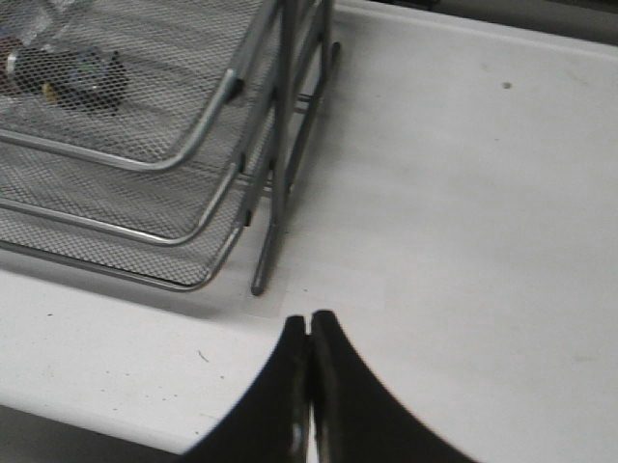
pixel (x=233, y=302) or pixel (x=475, y=176) farther away: pixel (x=475, y=176)
lens-to-pixel (x=326, y=87) distance: 47.1 cm
nearer of pixel (x=343, y=137) and pixel (x=562, y=390): pixel (x=562, y=390)
pixel (x=515, y=407) z distance from camera: 32.6 cm
camera depth of pixel (x=308, y=384): 8.5 cm
3D dist pixel (x=475, y=176) to pixel (x=343, y=137): 12.3 cm
